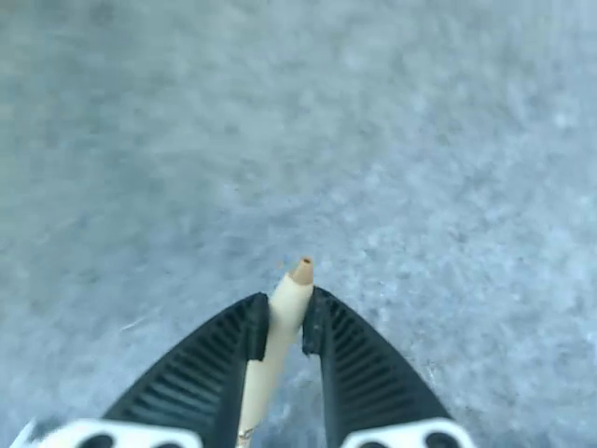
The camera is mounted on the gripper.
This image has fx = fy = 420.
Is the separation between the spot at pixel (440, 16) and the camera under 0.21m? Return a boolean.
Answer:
true
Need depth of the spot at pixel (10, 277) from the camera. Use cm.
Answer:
19.4cm
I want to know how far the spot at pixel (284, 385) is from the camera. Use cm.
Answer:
16.9cm
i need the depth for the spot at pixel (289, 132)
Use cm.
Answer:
14.6cm
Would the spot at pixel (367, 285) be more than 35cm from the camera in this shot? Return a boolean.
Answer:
false
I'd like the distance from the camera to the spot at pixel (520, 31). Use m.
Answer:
0.122m
